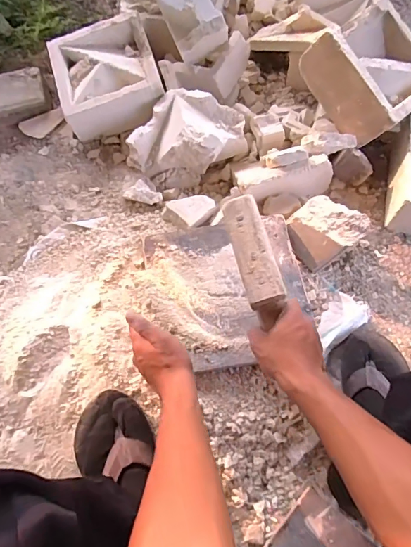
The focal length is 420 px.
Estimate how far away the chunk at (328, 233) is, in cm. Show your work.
Opposite edges: (303, 263), (363, 213)
True span ≈ 13.8 cm
Span in pixels = √((363 - 303)² + (263 - 213)²) = 78 px
Depth = focal length · true span / span in pixels = 420 · 13.8 / 78 = 74.3 cm
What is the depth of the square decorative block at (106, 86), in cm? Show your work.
Opposite edges: (88, 25), (123, 132)
True span ≈ 23.1 cm
Span in pixels = √((123 - 88)² + (132 - 25)²) = 113 px
Depth = focal length · true span / span in pixels = 420 · 23.1 / 113 = 85.9 cm
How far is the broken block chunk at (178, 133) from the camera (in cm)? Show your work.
Opposite edges: (125, 142), (246, 142)
True span ≈ 23.8 cm
Span in pixels = 246 - 125 = 121 px
Depth = focal length · true span / span in pixels = 420 · 23.8 / 121 = 82.6 cm
